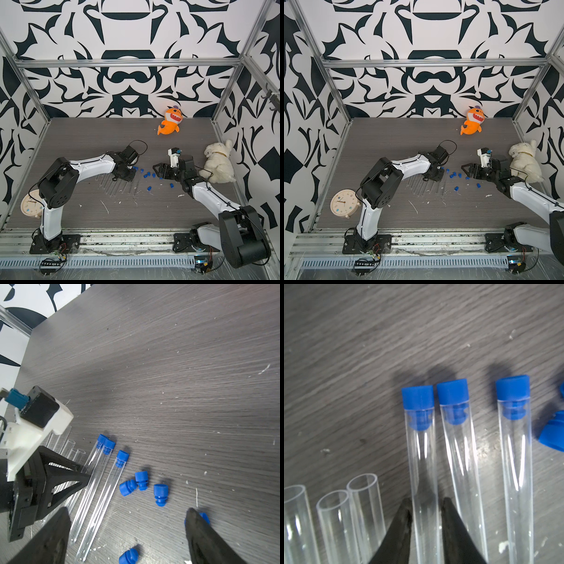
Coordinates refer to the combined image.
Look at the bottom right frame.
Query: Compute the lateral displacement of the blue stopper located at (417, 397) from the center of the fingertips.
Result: 2 mm left
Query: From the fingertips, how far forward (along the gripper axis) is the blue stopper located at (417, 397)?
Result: 10 mm
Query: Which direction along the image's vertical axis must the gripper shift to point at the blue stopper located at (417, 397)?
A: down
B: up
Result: B: up
